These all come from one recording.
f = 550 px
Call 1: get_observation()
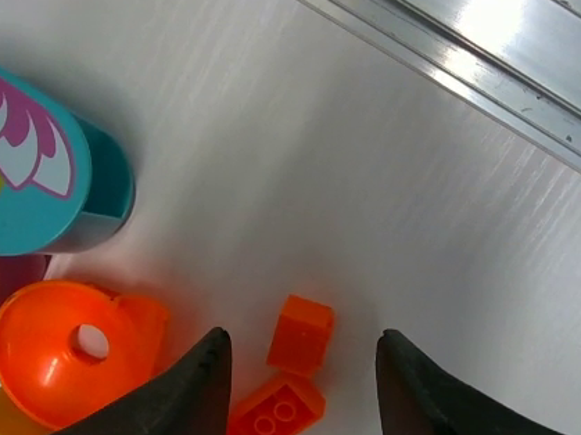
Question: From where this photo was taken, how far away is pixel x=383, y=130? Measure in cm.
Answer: 14.3 cm

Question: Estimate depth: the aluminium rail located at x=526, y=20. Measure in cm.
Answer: 14.9 cm

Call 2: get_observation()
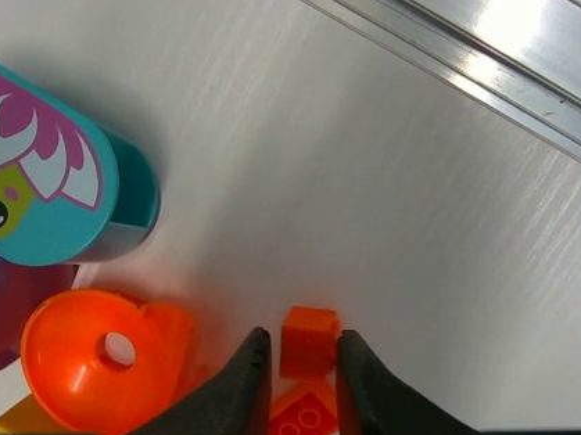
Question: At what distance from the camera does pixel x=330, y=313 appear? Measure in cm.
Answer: 15.1 cm

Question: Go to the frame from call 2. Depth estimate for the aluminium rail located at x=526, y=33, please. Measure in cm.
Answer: 14.9 cm

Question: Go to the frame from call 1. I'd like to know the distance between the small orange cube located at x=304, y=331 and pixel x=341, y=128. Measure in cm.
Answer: 5.5 cm

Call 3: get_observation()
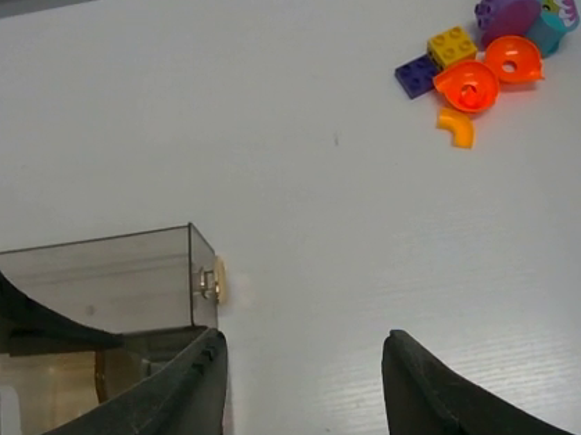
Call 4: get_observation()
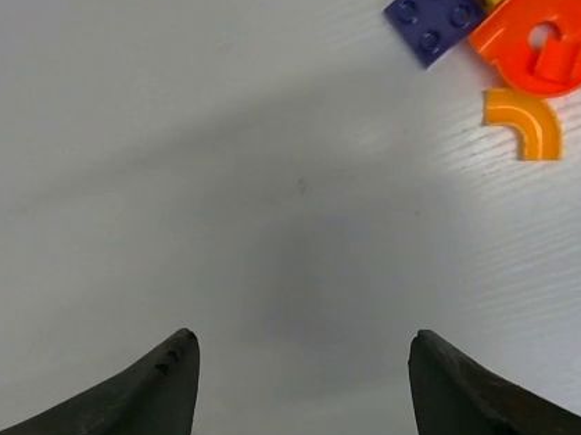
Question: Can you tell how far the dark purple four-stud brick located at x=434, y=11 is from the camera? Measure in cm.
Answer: 23.8 cm

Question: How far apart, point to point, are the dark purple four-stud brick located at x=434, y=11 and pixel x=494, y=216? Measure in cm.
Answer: 9.5 cm

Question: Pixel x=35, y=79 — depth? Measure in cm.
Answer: 28.9 cm

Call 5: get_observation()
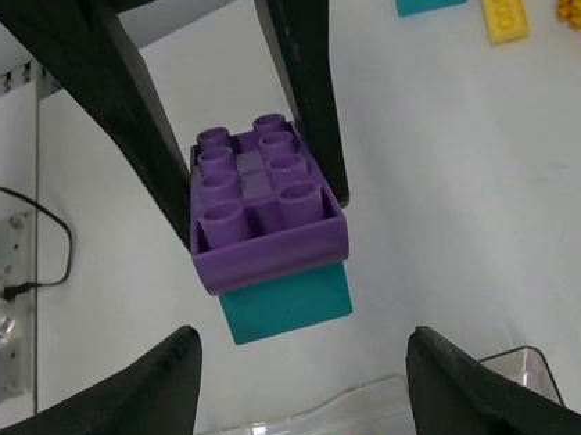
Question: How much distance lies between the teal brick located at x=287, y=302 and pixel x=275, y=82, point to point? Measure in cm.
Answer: 45.3 cm

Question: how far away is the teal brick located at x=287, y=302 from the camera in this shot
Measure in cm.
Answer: 12.3 cm

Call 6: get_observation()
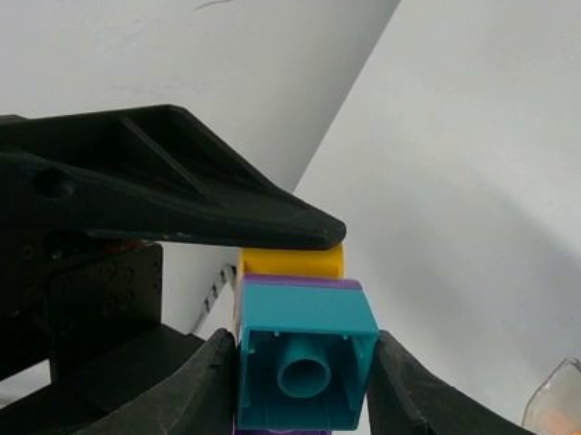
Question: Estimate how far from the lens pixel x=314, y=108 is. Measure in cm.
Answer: 76.7 cm

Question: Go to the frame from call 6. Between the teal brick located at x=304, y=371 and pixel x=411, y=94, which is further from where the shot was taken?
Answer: pixel x=411, y=94

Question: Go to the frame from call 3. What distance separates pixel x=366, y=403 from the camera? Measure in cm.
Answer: 40.2 cm

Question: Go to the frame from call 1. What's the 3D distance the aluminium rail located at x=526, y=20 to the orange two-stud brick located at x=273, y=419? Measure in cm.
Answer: 13.1 cm

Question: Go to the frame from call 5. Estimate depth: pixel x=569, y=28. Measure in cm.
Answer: 45.4 cm

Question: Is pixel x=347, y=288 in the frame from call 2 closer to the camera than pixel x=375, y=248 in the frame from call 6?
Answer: yep

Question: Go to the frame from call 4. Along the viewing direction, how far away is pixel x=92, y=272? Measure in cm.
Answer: 29.7 cm

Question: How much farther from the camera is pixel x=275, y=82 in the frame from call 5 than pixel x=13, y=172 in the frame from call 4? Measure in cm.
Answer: 25.0 cm

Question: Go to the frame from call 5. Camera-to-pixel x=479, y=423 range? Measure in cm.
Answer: 8.5 cm

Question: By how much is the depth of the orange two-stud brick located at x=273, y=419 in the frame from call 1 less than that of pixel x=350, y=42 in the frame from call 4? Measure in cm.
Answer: 10.1 cm

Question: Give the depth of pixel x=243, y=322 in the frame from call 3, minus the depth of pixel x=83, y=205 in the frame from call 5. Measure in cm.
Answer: -13.0 cm

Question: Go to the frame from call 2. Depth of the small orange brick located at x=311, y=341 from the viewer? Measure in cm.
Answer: 13.8 cm

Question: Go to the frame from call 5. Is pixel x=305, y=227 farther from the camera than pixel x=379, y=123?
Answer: nope

